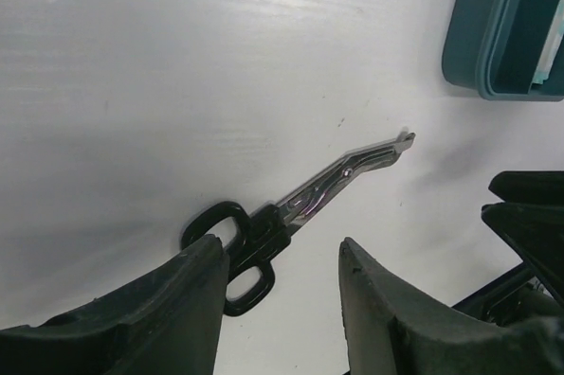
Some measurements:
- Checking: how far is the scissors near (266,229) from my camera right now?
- It's about 7.6 inches away.
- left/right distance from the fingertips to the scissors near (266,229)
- 0.3 inches left, more or less.
